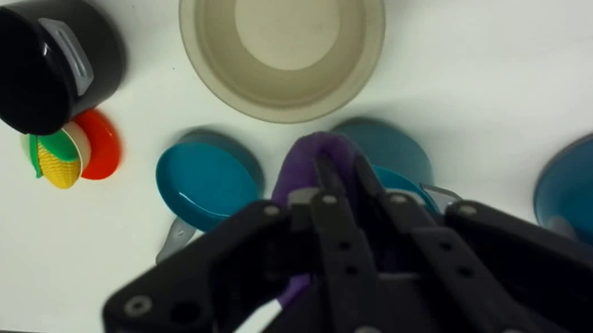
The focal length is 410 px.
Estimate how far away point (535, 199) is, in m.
0.34
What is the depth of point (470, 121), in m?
0.33
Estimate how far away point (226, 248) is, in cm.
10.3
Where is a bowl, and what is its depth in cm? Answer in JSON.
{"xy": [284, 19], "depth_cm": 33.3}
